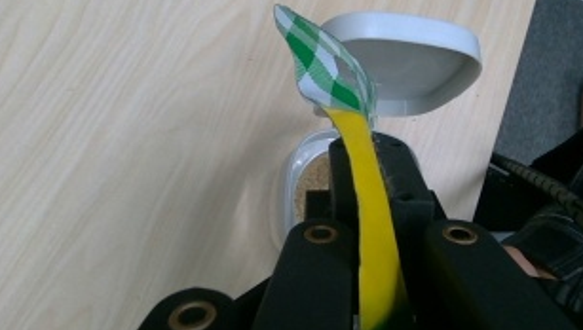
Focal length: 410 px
Q: Camera-wise, pixel (432, 236) or pixel (107, 23), which is closer?
A: From the camera's viewpoint, the closer of pixel (432, 236) and pixel (107, 23) is pixel (432, 236).
Q: From the camera's point of view, which is nearer: pixel (433, 126) or pixel (373, 329)?
A: Between pixel (433, 126) and pixel (373, 329), the one closer to the camera is pixel (373, 329).
Q: Work out how far pixel (487, 220) is from pixel (107, 23). (Unit: centimeters) Roughly is fine.
A: The distance of pixel (487, 220) from pixel (107, 23) is about 37 centimetres.
Q: Pixel (209, 175) — depth? (Unit: centimeters) Roughly is fine.
A: From the lens, pixel (209, 175) is about 31 centimetres away.
Q: If you measured from the camera, how much farther would pixel (487, 220) be than pixel (392, 256)? (Unit: centimeters) Roughly is fine.
A: Taking pixel (392, 256) as the reference, pixel (487, 220) is farther away by 31 centimetres.
